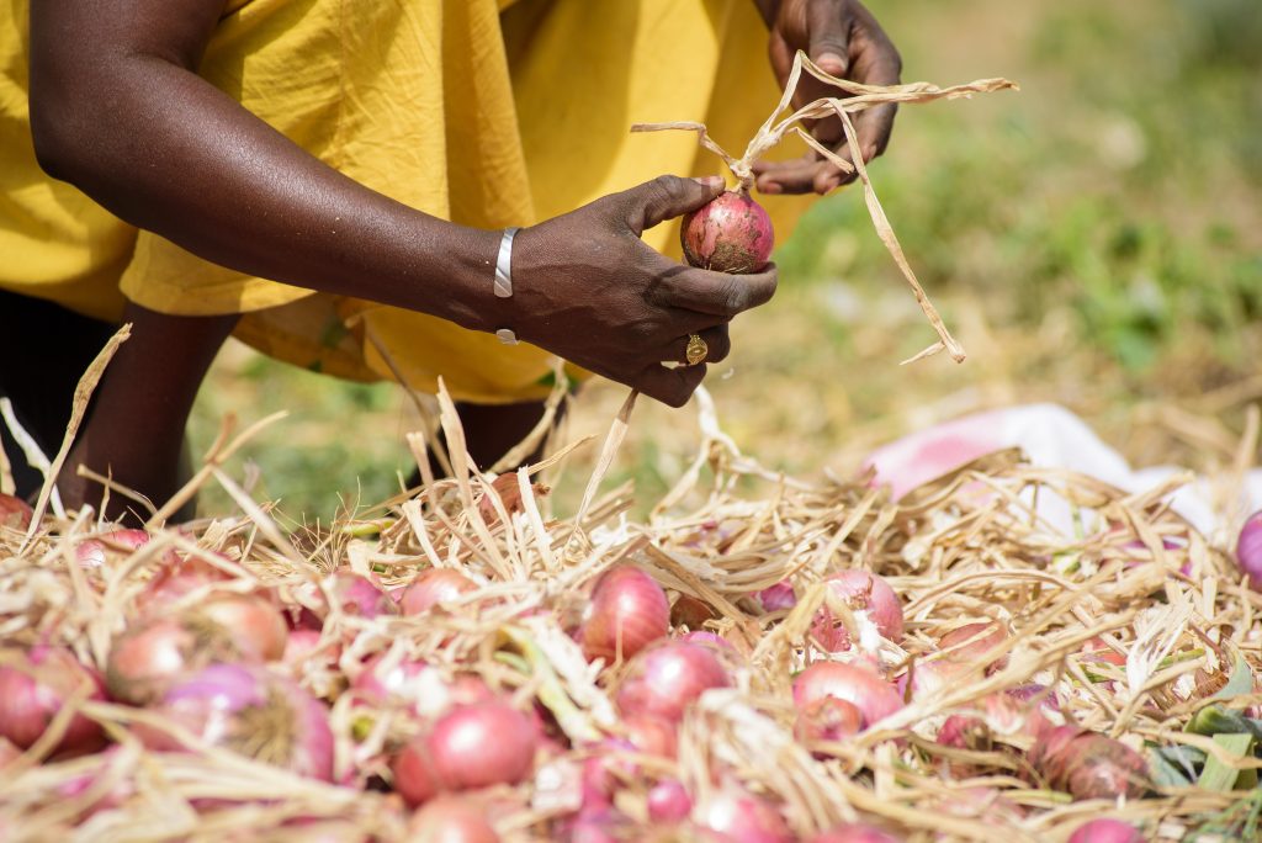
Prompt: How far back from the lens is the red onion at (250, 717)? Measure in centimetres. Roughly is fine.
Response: ~75 centimetres

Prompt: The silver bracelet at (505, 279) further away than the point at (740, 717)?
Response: yes

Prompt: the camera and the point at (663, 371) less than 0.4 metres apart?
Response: no

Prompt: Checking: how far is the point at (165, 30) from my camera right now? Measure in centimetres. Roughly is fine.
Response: ~90 centimetres

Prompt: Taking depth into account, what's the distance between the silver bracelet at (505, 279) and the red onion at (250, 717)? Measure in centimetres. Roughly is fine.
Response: ~26 centimetres

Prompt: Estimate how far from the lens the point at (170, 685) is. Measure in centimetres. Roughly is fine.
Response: ~76 centimetres

